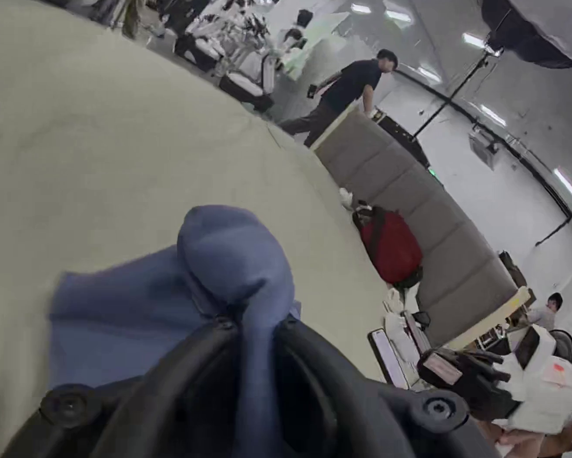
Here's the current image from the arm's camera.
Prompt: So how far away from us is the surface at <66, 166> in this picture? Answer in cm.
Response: Approx. 20.3 cm.

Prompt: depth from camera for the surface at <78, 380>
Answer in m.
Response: Approx. 0.105 m.

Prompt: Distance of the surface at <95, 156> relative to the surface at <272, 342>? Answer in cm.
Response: Approx. 31.7 cm.

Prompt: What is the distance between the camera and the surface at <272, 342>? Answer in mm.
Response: Approx. 91 mm.

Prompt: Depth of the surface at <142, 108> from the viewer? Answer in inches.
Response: Approx. 15.6 in.

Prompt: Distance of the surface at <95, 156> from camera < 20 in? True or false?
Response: True.

